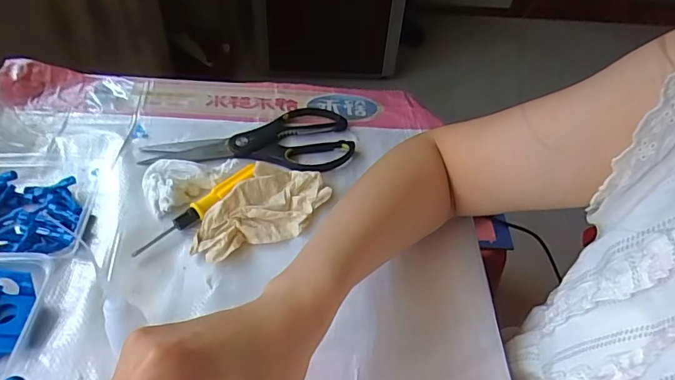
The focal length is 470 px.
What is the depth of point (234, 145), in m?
0.505
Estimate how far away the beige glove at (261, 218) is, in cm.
43.6
